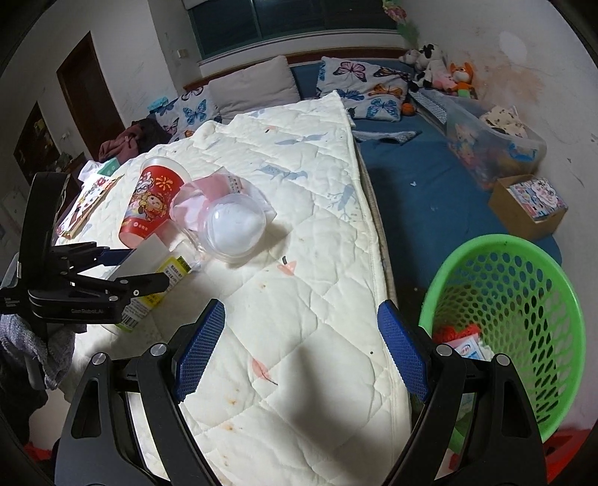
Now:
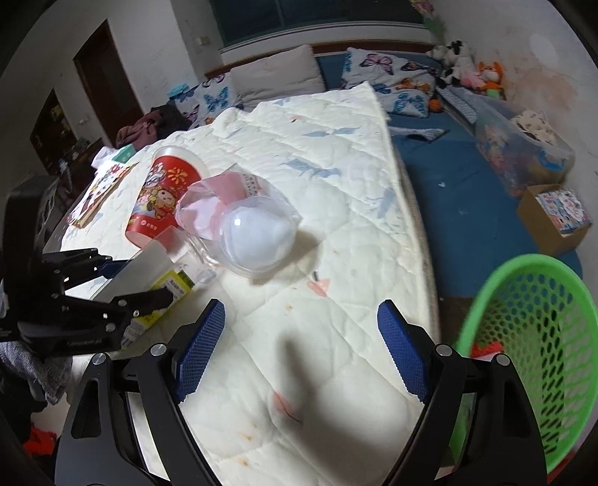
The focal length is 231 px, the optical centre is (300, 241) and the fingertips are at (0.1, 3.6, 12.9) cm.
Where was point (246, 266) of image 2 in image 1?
[225, 252]
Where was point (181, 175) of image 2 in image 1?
[167, 183]
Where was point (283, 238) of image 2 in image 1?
[255, 229]
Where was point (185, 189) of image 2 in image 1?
[174, 193]
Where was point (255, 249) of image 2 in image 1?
[232, 239]
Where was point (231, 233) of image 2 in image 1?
[213, 225]
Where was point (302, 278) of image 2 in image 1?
[273, 262]
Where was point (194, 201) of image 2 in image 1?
[185, 199]
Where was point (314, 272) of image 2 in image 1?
[284, 257]
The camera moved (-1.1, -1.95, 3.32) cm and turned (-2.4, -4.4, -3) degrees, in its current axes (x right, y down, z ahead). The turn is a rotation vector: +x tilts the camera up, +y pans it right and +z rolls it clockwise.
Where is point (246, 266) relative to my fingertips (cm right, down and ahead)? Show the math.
Match in image 1: (225, 252)
Lens distortion: small
Without the rotation = (225, 252) rotated by (2.4, 4.4, 3) degrees = (244, 239)
Parallax in y = 239 − 266 = -27 px
Pixels from centre = 239 − 241 = -2 px
Depth = (focal length × move down − pixels from centre × move ahead) ÷ parallax = (231 × (-1.95) − (-2) × 3.32) ÷ (-27) = (-450.45 − (-6.64)) ÷ (-27) = -443.81 ÷ (-27) = 16.4 cm
Right of the camera = (x − centre x) × depth ÷ focal length = (246 − 300) × 16.4 ÷ 231 = -3.8 cm
Down from the camera = (y − centre y) × depth ÷ focal length = (266 − 241) × 16.4 ÷ 231 = 1.8 cm
From the fingertips = (right, down, depth) − fingertips = (-3.8, 1.8, 16.4) − (0.1, 3.6, 12.9) = (-3.9, -1.8, 3.5) cm
Between the fingers? no
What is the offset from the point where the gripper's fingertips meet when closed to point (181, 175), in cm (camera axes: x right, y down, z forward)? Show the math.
Match in image 1: (167, 183)
Lens distortion: too large to triangulate
Depth by eye ≈ 23.6 cm
Right of the camera ≈ -13.9 cm
Down from the camera ≈ -7.7 cm
From the fingertips = (right, down, depth) − fingertips = (-13.9, -7.7, 23.6) − (0.1, 3.6, 12.9) = (-14.0, -11.3, 10.7) cm
Between the fingers? no
